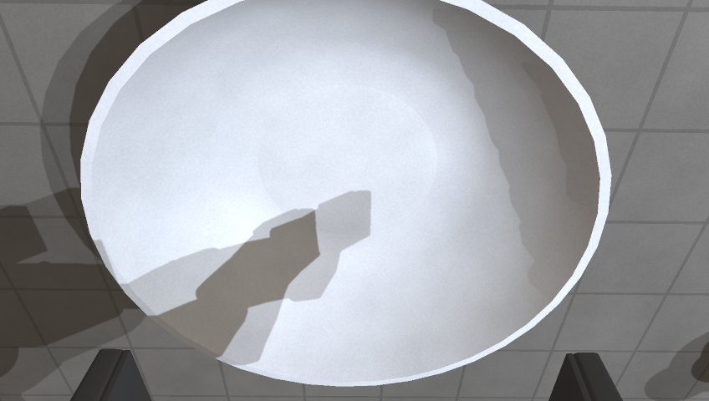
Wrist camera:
> What's the left-right separation from the fingertips to the spot at (297, 313)?
23 mm to the left
> What is the lateral distance, with direction, from the gripper tips to the bowl seen at (345, 184)?
3 mm to the left
> Is the spot at (548, 138) within 45 mm of the gripper's line of approach? Reply YES or NO.
NO
> In order to align with the spot at (380, 228), should the arm translate left or right?
right
> How far does the arm still need to advance before the fingertips are even with the bowl seen at (345, 184)?
91 mm
> How far past the fingertips, in the pointing direction, is the spot at (548, 138)?
67 mm
